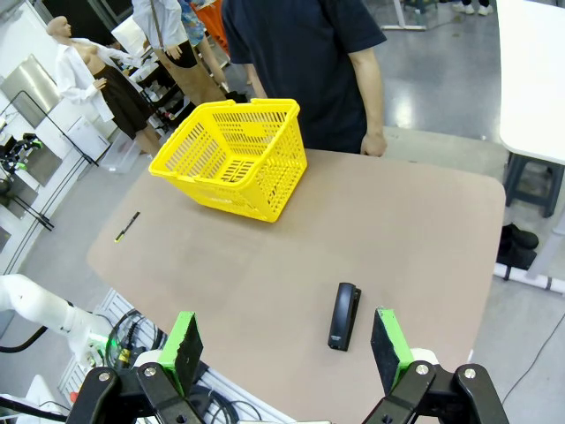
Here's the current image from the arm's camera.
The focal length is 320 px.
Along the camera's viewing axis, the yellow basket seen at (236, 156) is 37.2 inches out.
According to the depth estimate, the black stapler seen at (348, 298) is 21.0 inches from the camera.
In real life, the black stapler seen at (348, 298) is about 4.6 inches long.
